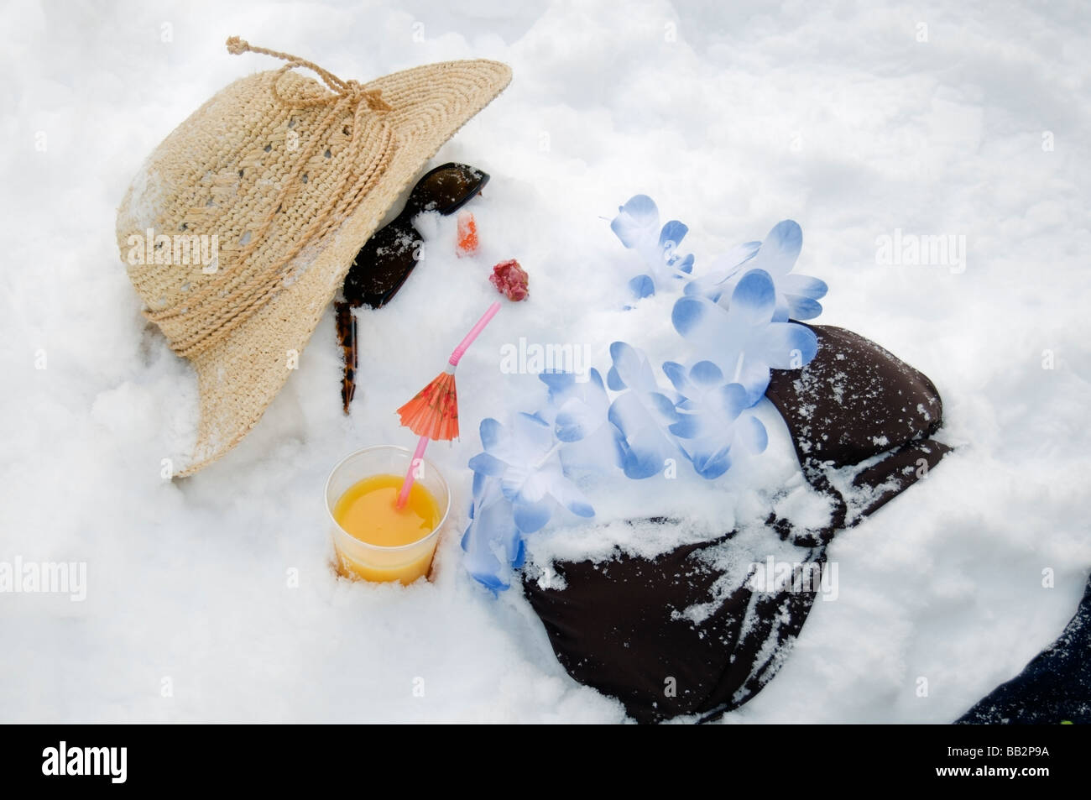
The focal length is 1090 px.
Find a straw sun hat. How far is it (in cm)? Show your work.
Position in the image: (277, 214)
Edges: (179, 473), (437, 64)
Span in pixels = √((437 - 179)² + (473 - 64)²) = 484 px
Physical span ≈ 29.7 cm
Depth = focal length · physical span / span in pixels = 1090 · 29.7 / 484 = 66.9 cm
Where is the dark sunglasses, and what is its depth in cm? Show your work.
Position in the image: (396, 254)
Edges: (341, 405), (455, 164)
Span in pixels = √((455 - 341)² + (405 - 164)²) = 267 px
Physical span ≈ 16.7 cm
Depth = focal length · physical span / span in pixels = 1090 · 16.7 / 267 = 68.2 cm
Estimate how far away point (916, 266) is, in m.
0.833
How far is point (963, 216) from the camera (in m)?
0.871
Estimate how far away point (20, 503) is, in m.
0.695
